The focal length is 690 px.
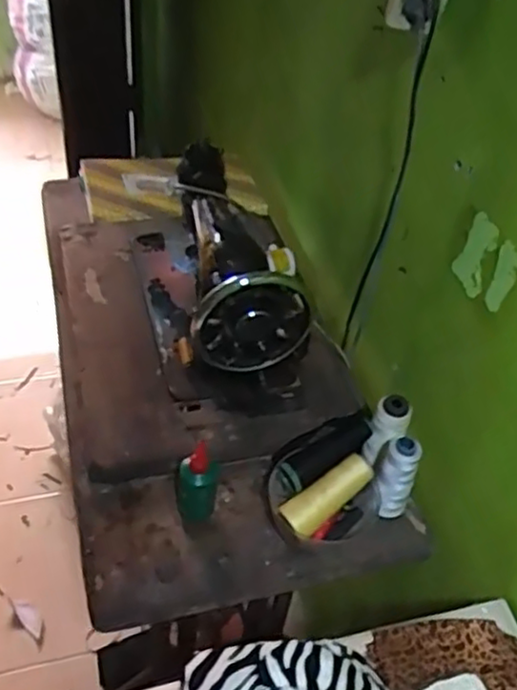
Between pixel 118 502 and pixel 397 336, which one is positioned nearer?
pixel 118 502

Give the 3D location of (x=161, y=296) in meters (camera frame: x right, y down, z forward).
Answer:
(-0.144, -0.072, 1.028)

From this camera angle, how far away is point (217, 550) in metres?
0.761

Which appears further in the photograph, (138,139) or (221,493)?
(138,139)

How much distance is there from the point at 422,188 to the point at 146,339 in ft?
1.388

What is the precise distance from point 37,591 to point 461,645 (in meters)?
1.051

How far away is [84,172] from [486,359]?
807mm

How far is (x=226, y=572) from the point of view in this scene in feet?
2.452

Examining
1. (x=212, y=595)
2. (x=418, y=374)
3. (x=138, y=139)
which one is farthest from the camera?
(x=138, y=139)

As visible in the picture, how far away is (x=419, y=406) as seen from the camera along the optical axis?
0.889 metres

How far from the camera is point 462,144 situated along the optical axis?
720 mm

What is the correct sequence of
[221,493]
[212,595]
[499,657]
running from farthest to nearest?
1. [221,493]
2. [212,595]
3. [499,657]

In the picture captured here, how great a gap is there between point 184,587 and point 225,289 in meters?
0.317

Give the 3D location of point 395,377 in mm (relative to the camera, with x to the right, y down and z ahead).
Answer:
(184, 44, 921)

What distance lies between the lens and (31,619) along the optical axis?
4.599 ft

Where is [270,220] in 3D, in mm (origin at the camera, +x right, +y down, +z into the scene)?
(22, -224, 1241)

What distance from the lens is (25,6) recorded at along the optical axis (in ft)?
7.846

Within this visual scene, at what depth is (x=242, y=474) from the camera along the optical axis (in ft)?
2.724

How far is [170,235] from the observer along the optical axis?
3.753 feet

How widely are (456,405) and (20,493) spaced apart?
1.185 m

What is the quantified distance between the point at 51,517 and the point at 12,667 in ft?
1.154

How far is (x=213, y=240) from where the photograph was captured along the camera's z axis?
0.852m
